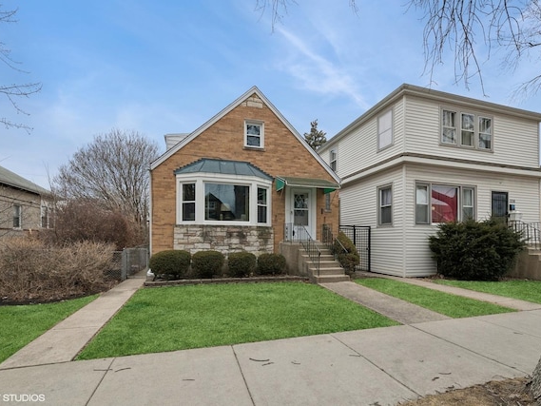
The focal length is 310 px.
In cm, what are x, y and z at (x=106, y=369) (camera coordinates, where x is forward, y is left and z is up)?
(363, 190, -192)

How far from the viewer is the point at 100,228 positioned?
502 inches

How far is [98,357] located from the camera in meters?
3.99

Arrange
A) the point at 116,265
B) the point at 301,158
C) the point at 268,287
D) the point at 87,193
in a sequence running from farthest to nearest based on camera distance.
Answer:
the point at 87,193 > the point at 301,158 > the point at 116,265 > the point at 268,287

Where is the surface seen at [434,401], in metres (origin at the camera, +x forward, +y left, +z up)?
(2.95, -1.53, -1.86)

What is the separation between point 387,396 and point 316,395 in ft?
2.25

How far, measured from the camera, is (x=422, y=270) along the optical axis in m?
11.4

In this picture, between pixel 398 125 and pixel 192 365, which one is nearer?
pixel 192 365

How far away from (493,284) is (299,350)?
866cm

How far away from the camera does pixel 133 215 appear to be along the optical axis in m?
22.6

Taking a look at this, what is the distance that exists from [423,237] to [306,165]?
511 centimetres

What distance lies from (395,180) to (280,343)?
29.7ft

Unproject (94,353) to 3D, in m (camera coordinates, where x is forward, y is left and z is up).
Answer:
(4.10, 2.29, -1.95)

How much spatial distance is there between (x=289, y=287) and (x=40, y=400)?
6322mm

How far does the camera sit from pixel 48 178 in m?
16.2

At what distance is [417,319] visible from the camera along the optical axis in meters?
5.86

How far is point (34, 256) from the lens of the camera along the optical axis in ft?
25.4

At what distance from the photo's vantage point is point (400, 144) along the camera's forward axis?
37.8 ft

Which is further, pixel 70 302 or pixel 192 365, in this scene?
pixel 70 302

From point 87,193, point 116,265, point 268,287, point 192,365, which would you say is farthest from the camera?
point 87,193

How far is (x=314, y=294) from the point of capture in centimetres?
781

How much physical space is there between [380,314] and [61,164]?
80.6 ft

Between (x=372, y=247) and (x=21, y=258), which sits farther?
(x=372, y=247)
